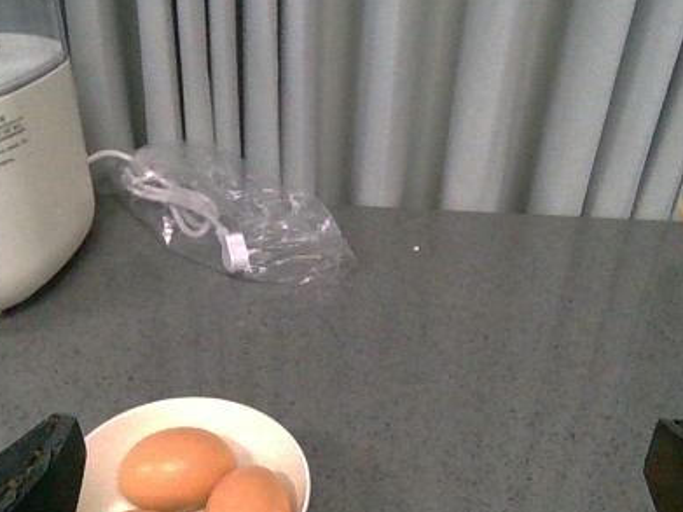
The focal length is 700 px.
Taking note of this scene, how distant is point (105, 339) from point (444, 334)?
247 mm

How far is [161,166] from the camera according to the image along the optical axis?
67.6 cm

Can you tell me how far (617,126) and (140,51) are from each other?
460 mm

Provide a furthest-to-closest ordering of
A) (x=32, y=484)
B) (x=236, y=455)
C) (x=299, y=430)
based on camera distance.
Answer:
(x=299, y=430)
(x=236, y=455)
(x=32, y=484)

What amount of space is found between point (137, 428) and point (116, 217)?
34.7 centimetres

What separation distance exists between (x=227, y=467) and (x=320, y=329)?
0.595 ft

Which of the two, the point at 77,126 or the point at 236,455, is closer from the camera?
the point at 236,455

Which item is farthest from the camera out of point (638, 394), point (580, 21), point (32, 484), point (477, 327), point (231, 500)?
point (580, 21)

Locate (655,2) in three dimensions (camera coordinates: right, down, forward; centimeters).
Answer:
(26.7, -21.6, 61.6)

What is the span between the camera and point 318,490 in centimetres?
37.7

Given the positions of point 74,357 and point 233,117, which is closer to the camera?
point 74,357

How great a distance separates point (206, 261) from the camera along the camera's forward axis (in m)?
0.593

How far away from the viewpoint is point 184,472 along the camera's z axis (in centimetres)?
33.4

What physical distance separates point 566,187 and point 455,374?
320mm

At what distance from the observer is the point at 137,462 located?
0.340 metres

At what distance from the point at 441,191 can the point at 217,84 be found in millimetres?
255

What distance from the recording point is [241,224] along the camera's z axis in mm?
592

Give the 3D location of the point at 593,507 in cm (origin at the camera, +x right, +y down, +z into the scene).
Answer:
(13.5, 13.6, 37.8)

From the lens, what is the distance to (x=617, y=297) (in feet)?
1.901

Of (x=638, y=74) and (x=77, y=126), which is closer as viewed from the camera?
(x=77, y=126)

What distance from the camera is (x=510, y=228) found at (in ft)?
2.252

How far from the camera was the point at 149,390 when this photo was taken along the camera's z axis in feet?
1.454

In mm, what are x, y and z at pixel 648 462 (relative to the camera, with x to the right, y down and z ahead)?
(45, 30, 104)
